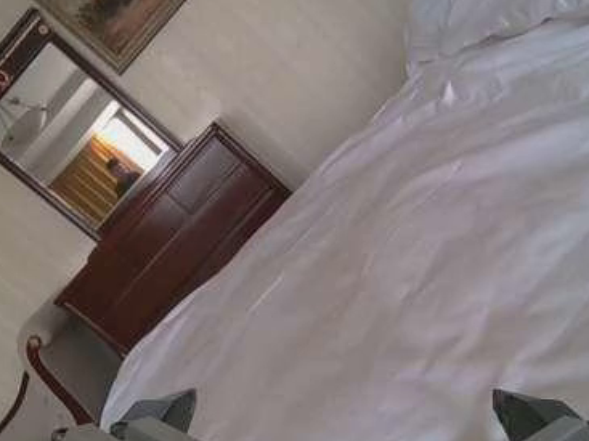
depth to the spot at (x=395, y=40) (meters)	3.4
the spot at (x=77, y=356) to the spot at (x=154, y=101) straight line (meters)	1.3
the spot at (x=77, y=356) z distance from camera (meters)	3.1
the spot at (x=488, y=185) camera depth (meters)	0.6
